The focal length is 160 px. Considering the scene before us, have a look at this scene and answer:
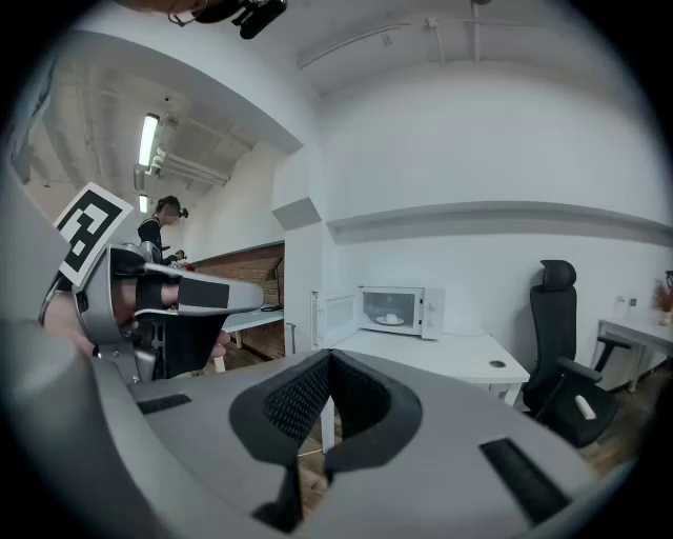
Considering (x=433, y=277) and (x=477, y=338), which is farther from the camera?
(x=433, y=277)

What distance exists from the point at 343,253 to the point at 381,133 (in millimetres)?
1000

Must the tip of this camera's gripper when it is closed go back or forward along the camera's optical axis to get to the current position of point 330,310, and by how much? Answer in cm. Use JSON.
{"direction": "forward", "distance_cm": 54.8}

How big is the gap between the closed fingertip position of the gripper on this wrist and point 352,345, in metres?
0.61

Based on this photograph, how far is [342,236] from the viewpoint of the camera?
1288 mm

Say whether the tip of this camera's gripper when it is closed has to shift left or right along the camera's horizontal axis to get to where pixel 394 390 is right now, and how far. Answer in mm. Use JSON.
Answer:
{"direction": "right", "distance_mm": 35}

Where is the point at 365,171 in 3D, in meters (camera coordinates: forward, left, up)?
(1.026, -0.213, 0.704)

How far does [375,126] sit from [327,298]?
1.34 meters

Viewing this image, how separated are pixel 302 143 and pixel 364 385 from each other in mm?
1514

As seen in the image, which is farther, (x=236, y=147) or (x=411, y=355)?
(x=236, y=147)

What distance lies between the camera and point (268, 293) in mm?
1647

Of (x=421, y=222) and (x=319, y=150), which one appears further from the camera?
(x=319, y=150)

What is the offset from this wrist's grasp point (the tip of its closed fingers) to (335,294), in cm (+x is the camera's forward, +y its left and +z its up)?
(56.7, -0.8, -5.4)

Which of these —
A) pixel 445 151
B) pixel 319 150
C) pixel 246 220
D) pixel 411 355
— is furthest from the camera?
pixel 246 220

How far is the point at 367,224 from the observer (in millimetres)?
1188

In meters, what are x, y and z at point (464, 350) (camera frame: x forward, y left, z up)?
(0.534, -0.557, -0.350)

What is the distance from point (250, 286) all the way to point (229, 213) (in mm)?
2646

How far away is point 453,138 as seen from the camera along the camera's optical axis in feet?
2.37

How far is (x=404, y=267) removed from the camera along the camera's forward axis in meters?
1.04

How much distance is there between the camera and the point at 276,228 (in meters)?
1.52

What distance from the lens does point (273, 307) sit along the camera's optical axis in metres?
1.46

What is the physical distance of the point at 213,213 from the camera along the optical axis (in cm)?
246.1

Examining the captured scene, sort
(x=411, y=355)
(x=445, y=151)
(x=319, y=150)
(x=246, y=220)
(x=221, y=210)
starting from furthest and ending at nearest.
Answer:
(x=221, y=210) > (x=246, y=220) > (x=319, y=150) > (x=445, y=151) > (x=411, y=355)

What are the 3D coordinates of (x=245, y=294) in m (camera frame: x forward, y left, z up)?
(0.128, 0.079, -0.022)

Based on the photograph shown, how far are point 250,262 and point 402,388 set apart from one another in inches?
86.92

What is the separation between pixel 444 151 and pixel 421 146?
0.16m

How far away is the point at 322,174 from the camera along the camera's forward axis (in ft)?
3.87
